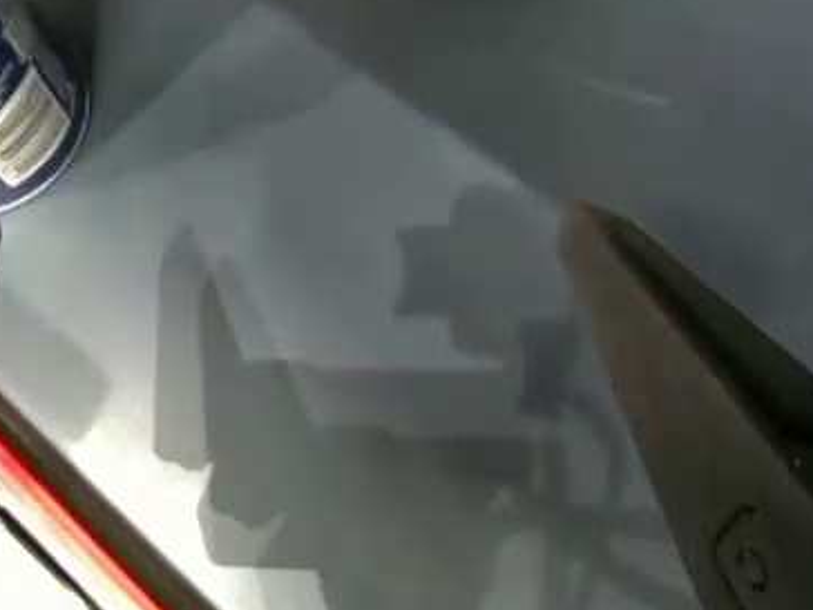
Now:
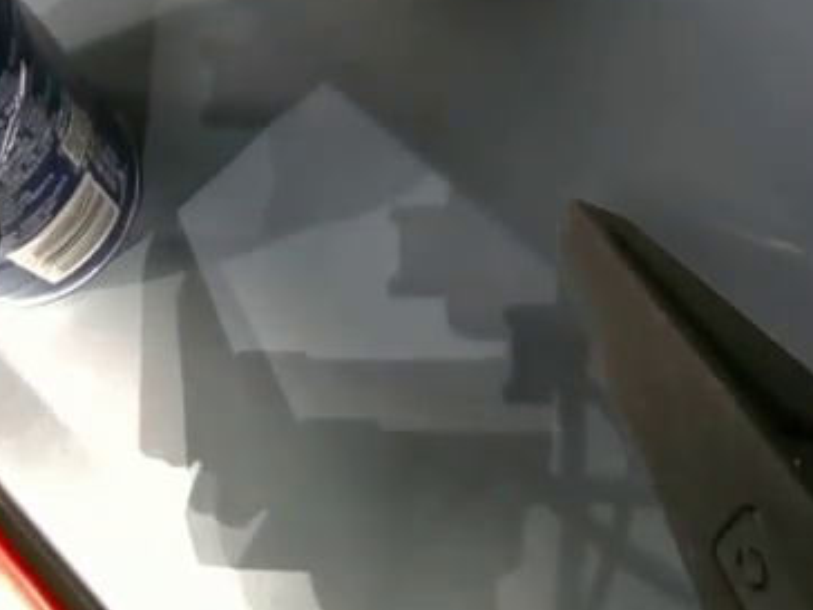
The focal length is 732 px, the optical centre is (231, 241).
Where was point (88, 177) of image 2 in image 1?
[34, 73]
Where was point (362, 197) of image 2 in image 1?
[289, 101]
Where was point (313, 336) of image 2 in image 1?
[248, 222]
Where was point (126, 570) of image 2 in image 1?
[84, 436]
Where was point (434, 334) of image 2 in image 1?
[355, 214]
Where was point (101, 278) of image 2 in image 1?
[59, 189]
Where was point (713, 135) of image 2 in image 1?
[598, 31]
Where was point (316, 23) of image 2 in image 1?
out of view
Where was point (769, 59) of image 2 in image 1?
out of view
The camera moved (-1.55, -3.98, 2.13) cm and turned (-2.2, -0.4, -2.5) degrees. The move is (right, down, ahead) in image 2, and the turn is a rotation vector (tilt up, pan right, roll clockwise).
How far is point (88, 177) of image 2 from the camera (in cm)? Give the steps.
Same point in image 1: (34, 73)
Lens distortion: small
With the camera's turn undone = (34, 73) rotated by (2.2, 0.4, 2.5) degrees = (46, 35)
Shift in y = 35 - 177 = -142 px
Pixels from centre = 35 - 241 = -206 px
Depth = (focal length * move down - pixels from centre * move ahead) / shift = (732 * (-3.98) - (-206) * 2.13) / (-142) = (-2913.36 - (-438.78)) / (-142) = -2474.58 / (-142) = 17.4 cm
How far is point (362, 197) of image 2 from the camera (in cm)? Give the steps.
Same point in image 1: (289, 101)
Lens distortion: small
With the camera's turn undone = (289, 101) rotated by (2.2, 0.4, 2.5) degrees = (301, 74)
Shift in y = 74 - 197 = -123 px
Pixels from centre = 74 - 241 = -167 px
Depth = (focal length * move down - pixels from centre * move ahead) / shift = (732 * (-3.98) - (-167) * 2.13) / (-123) = (-2913.36 - (-355.71)) / (-123) = -2557.65 / (-123) = 20.8 cm
